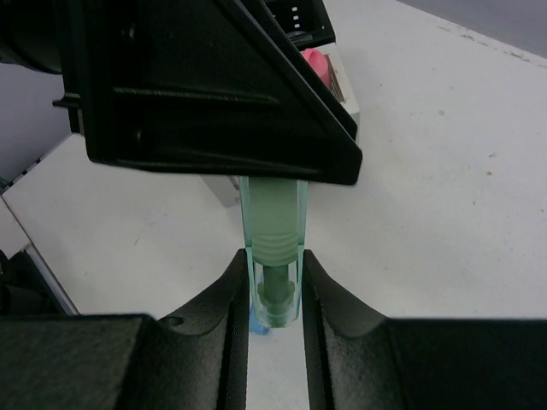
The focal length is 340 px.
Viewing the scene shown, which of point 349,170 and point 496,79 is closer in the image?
point 349,170

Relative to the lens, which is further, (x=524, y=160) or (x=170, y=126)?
(x=524, y=160)

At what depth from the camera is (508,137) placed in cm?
43.5

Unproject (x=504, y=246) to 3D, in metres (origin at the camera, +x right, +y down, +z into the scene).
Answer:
(0.257, 0.041, 0.382)

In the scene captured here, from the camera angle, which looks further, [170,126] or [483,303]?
[483,303]

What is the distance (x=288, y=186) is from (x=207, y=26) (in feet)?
0.175

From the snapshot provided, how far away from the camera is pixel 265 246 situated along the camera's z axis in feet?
0.428

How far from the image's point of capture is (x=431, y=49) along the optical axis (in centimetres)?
51.6

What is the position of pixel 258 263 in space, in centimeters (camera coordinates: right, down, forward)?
(-0.9, 2.1, 13.6)

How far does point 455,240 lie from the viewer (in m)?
0.395

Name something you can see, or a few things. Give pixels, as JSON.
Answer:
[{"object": "short clear-green stick", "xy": [273, 230]}]

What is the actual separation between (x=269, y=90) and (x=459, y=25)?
1.898 ft

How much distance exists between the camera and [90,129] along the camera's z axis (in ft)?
0.306

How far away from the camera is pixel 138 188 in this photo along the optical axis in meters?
0.509

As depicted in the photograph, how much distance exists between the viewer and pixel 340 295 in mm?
95

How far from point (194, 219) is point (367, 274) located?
242mm

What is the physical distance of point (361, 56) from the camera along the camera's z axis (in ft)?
1.753

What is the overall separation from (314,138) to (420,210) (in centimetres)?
35.5
